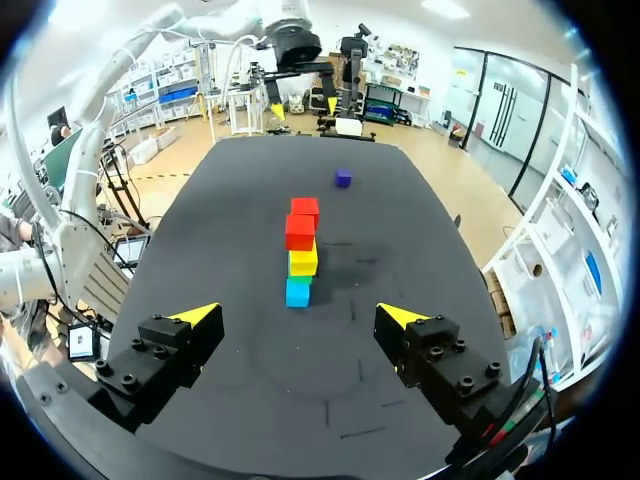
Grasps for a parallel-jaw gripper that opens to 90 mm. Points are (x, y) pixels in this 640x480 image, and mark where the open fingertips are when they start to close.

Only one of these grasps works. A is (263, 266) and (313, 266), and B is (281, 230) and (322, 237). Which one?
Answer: B

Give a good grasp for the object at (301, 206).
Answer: [[277, 241], [324, 243]]

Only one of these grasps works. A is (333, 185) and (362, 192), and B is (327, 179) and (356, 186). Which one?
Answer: B

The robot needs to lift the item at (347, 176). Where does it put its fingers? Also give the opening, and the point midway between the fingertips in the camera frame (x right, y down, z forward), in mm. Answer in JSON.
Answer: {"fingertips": [[331, 180], [353, 181]], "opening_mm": 54, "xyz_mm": [87, -124, 495]}

